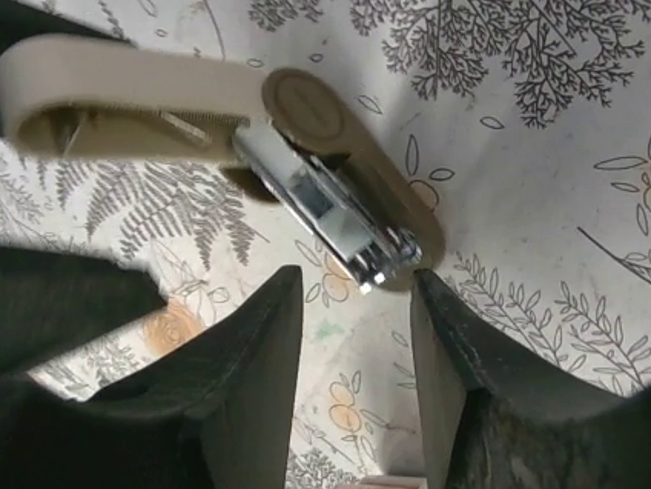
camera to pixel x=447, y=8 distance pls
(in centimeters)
13.3 centimeters
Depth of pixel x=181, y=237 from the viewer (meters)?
0.221 meters
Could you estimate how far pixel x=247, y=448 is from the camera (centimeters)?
8.0 centimeters
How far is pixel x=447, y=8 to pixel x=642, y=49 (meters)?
0.043 meters
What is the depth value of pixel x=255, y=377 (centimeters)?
8.6 centimeters
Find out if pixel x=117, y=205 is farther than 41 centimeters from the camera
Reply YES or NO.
NO
